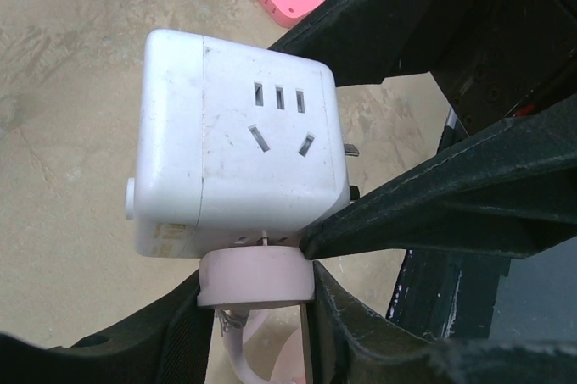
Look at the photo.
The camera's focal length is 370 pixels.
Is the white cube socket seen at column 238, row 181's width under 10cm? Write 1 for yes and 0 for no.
1
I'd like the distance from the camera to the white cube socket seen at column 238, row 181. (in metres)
The depth is 0.09m.
